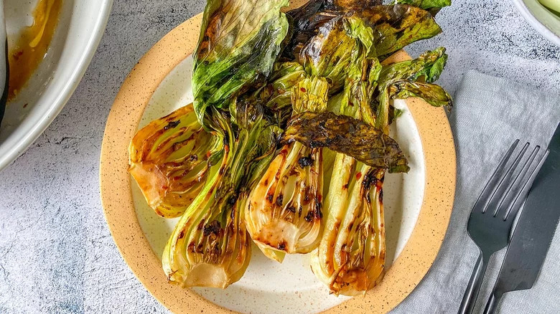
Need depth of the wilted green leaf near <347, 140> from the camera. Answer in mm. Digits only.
446

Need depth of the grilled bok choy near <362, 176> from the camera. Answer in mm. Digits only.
468

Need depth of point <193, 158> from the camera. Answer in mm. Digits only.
477

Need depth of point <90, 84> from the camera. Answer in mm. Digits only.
511

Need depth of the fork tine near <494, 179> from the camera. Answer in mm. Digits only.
492

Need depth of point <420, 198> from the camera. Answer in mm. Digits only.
485

